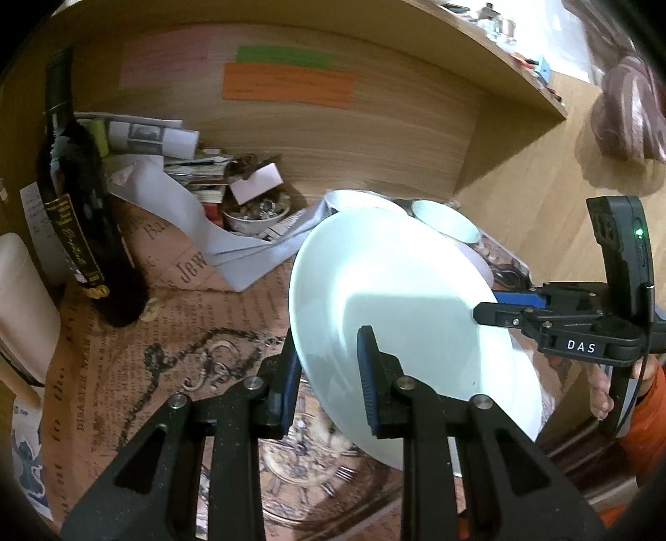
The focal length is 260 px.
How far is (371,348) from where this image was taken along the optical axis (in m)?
0.10

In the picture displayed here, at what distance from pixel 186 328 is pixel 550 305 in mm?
353

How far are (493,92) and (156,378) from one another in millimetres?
711

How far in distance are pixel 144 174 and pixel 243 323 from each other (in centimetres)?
19.5

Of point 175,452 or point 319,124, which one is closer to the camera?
point 175,452

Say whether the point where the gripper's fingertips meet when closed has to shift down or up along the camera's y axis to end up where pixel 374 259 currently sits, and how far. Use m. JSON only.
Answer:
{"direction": "up", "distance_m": 0.041}

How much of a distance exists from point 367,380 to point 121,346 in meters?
0.26

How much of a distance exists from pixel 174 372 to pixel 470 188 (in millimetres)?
629

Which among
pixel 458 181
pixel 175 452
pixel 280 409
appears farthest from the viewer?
pixel 458 181

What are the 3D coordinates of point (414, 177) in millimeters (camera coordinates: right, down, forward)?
(177, -193, 505)

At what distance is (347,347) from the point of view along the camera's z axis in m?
0.13

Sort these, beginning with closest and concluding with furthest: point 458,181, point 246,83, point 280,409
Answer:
point 280,409, point 246,83, point 458,181

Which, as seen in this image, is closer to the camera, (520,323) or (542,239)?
(520,323)

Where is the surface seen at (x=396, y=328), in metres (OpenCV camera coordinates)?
(0.040, 0.037, 0.149)

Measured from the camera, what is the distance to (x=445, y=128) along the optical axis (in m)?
0.44

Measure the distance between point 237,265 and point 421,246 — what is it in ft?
0.72

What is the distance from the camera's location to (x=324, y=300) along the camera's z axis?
0.443 ft

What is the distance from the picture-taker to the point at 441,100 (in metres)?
0.39

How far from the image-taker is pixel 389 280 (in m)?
0.17

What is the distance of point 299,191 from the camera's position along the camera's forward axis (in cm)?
44.6

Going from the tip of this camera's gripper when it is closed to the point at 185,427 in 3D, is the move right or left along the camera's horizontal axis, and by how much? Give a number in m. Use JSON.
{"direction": "left", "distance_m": 0.042}

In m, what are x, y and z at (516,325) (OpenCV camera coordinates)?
(0.137, 0.043, 0.149)

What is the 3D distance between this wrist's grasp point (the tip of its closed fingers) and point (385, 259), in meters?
0.07

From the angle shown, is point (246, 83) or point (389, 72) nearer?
point (246, 83)

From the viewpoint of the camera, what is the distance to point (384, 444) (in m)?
0.09

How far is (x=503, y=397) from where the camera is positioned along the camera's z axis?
0.420ft

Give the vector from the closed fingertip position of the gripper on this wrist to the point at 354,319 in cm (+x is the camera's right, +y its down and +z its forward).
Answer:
(1.3, -0.6, 1.0)
